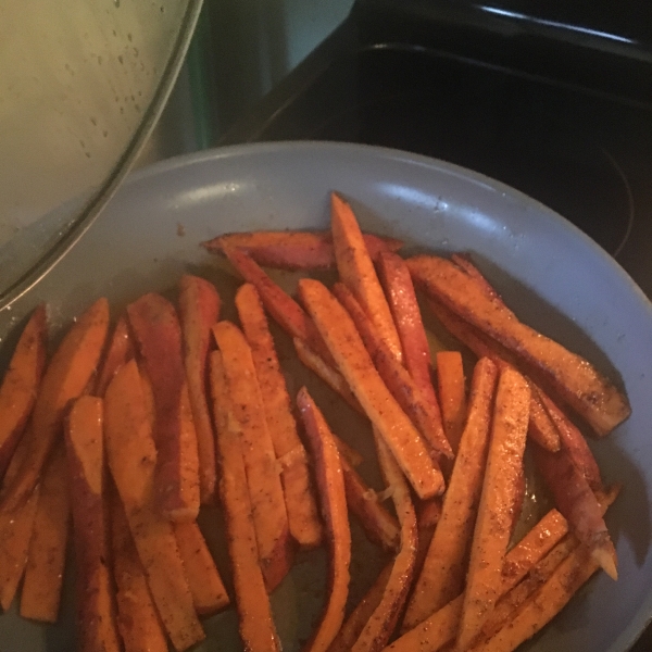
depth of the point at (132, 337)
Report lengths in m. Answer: 0.395 m.
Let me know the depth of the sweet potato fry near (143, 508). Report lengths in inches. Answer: Estimated at 13.6 in.
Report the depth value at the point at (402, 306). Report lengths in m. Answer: Close to 0.395 m.
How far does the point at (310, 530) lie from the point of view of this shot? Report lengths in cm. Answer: Estimated at 34.9 cm.
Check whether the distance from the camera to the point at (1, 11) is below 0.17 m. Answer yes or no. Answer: no
